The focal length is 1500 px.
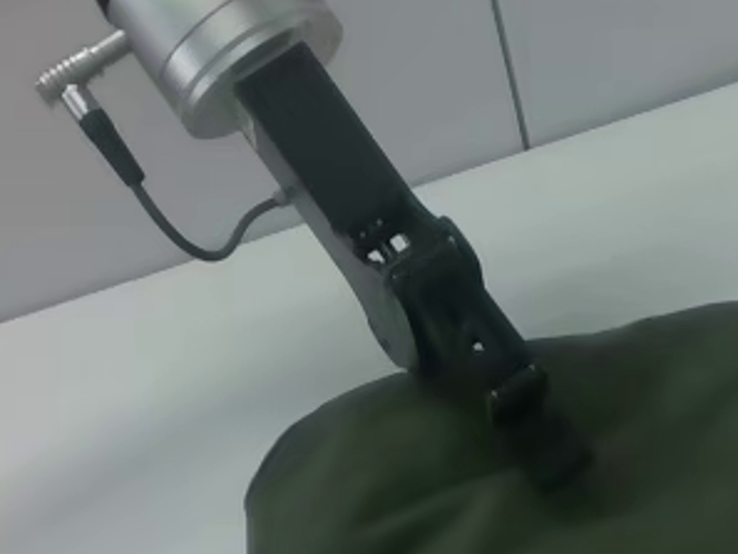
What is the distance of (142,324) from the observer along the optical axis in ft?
2.47

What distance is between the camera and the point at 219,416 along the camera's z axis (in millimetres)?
631

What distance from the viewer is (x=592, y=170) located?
779mm

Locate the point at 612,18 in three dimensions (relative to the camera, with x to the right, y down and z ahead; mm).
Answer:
(134, -141, 834)

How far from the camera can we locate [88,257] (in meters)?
0.81

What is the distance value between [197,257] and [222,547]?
29.4cm

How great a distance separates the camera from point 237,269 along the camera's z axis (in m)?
0.79

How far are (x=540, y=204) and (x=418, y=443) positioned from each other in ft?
0.83

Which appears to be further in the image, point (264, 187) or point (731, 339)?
point (264, 187)

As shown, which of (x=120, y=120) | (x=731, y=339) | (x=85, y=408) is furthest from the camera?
(x=120, y=120)

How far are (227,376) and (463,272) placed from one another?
0.20 m

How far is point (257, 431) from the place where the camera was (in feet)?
1.99

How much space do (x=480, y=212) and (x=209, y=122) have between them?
284 mm

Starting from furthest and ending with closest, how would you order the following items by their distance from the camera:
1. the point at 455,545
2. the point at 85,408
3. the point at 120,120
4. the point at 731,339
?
the point at 120,120, the point at 85,408, the point at 731,339, the point at 455,545

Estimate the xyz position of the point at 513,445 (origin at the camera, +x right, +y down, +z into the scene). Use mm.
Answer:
(47, 55, 490)

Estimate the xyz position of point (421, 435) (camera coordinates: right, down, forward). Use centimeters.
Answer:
(1.8, 5.7, 53.5)

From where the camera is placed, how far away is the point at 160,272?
32.17 inches

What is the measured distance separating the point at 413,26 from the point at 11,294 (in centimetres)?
25.5

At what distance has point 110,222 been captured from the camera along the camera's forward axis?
0.81m

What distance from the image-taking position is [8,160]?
2.576 feet

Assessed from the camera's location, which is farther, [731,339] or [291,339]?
[291,339]

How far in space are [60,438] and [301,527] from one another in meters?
0.19

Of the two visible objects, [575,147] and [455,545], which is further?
[575,147]
